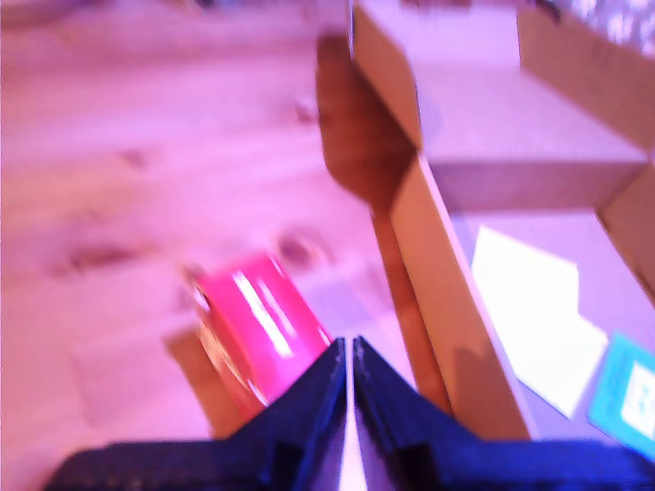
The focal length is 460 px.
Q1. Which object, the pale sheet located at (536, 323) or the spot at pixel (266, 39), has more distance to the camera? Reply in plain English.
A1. Looks like the spot at pixel (266, 39).

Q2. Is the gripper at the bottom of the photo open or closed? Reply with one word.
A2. Closed

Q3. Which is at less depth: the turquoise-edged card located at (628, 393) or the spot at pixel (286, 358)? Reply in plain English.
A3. The spot at pixel (286, 358) is closer to the camera.

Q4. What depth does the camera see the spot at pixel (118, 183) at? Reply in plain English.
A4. 13.0 in from the camera.

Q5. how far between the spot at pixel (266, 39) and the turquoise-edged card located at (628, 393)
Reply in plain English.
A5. It's about 17.3 in.

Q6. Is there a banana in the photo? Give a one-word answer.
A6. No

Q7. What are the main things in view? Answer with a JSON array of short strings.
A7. ["wooden surface", "open cardboard box", "shiny red block-shaped object", "pale sheets", "turquoise-edged card", "dark gripper fingers"]

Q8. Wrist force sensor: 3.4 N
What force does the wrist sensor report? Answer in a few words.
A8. 3.4 N

